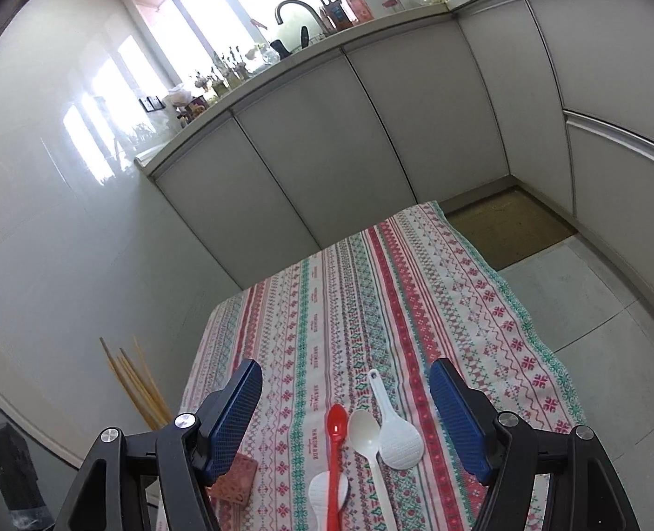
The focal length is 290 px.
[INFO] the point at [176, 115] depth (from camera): 121.0cm
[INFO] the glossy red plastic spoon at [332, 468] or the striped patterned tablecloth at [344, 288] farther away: the striped patterned tablecloth
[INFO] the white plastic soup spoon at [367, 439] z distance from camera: 26.2cm
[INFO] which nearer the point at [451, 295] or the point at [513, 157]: the point at [451, 295]
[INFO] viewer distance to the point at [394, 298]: 42.1cm
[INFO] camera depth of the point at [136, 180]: 83.7cm
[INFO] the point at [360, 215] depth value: 103.5cm
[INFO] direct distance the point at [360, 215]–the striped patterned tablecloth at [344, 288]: 58.3cm
